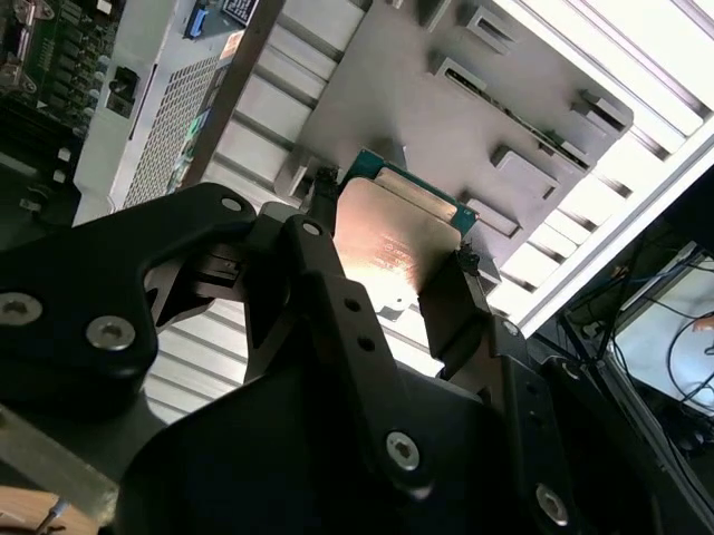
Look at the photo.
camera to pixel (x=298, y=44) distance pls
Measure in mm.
Roughly 324 millimetres
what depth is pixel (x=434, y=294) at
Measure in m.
Roughly 0.148 metres
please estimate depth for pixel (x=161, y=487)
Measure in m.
Roughly 0.052 metres
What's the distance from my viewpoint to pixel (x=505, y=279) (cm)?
Roughly 43.3 centimetres
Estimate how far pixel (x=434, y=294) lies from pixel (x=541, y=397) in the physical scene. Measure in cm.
Roughly 6.2 centimetres
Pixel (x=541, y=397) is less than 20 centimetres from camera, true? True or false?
True
